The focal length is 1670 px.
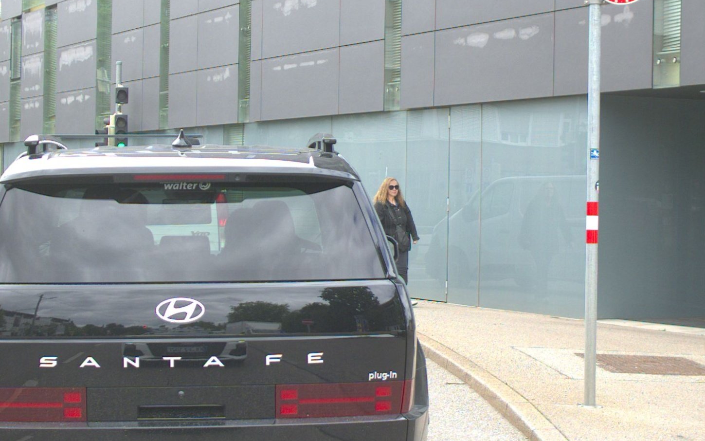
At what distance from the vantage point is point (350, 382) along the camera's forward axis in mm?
5734

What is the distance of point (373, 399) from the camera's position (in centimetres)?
576

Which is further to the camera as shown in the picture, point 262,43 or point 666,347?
point 262,43

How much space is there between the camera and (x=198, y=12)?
1276 inches

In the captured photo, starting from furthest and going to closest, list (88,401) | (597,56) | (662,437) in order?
(597,56) > (662,437) > (88,401)

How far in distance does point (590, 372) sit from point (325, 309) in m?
8.02

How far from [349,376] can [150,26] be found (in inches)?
1166

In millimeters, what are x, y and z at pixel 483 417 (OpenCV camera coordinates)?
(888, 1326, 11305)

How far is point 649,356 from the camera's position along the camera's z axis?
15.2 m

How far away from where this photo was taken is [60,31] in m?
40.5

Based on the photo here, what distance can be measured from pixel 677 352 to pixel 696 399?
4124 millimetres

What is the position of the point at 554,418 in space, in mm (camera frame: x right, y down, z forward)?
(1290, 1254, 10673)

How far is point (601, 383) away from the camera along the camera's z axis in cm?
1278

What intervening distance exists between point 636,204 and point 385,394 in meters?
15.4

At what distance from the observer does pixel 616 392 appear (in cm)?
1211

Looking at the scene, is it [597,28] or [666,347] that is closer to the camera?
[666,347]

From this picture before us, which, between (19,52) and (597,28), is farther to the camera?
(19,52)

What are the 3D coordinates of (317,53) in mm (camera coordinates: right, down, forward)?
(-581, -2746, 27656)

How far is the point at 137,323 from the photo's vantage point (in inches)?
221

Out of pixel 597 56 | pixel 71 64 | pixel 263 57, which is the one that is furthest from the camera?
pixel 71 64

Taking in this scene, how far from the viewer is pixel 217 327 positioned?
552 cm

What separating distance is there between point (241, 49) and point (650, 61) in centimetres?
1231

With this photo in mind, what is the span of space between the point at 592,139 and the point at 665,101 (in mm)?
1055
